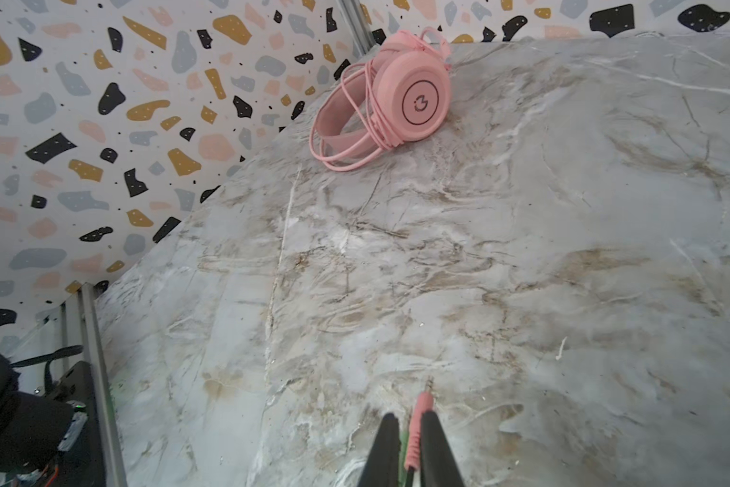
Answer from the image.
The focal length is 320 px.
Q: Verify: TCP axis passes within 2 centimeters of the pink headset seen at (406, 101).
A: nope
Q: How far past the fingertips, in the pointing direction, is the pink headset seen at (406, 101) in centimeters?
A: 36.3 centimeters
